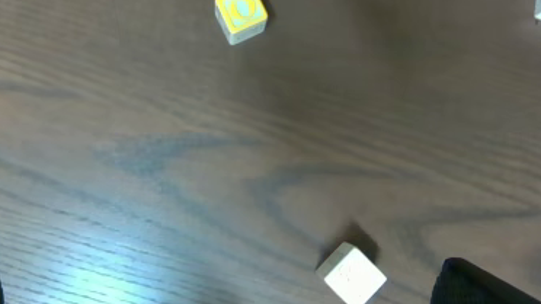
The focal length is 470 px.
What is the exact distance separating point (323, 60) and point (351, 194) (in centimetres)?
10.3

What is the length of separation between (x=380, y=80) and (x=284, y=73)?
2.89 inches

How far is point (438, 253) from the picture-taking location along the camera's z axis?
364mm

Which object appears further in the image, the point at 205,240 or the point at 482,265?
the point at 482,265

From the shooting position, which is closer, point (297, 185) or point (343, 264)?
point (343, 264)

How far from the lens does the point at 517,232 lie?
0.372 m

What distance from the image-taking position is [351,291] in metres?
0.326

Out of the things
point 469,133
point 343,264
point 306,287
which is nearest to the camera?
point 343,264

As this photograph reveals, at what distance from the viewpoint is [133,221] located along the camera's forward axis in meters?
0.340

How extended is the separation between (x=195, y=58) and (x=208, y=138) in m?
0.062

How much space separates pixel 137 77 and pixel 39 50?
79 mm

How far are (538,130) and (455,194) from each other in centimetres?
8.2

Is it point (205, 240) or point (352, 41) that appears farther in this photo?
point (352, 41)

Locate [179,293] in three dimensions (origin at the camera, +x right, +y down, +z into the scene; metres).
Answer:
(-0.066, 0.100, 0.340)

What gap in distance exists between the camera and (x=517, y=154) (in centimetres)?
37.7

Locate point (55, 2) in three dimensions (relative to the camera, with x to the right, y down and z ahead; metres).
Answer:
(-0.168, -0.117, 0.345)

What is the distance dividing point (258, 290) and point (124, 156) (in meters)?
0.137

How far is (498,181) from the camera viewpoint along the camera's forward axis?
1.227ft

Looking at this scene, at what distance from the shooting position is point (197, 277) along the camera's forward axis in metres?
0.342

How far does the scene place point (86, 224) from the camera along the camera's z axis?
33.6 centimetres

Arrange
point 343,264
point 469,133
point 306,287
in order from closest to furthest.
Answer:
point 343,264, point 306,287, point 469,133

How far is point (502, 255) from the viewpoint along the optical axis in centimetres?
37.0

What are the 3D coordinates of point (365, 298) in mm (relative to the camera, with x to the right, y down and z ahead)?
(61, 96, 327)
